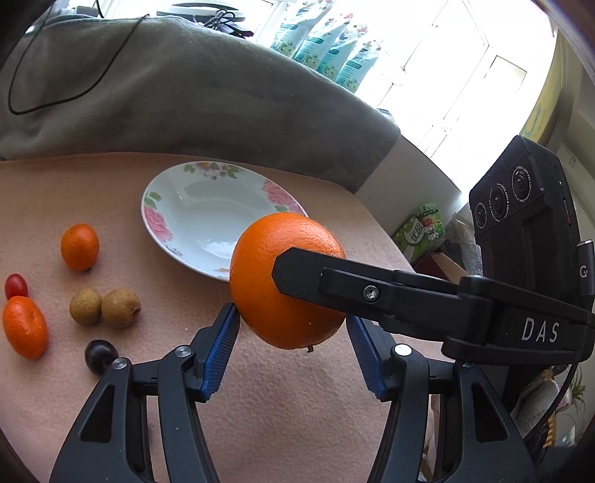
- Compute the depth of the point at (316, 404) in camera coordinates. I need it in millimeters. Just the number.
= 143
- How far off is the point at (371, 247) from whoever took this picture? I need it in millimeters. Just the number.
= 357
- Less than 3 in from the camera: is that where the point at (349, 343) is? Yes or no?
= No
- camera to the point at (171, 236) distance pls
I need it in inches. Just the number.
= 6.7
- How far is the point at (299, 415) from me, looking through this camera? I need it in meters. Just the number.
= 0.131
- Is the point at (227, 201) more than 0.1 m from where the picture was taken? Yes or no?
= Yes
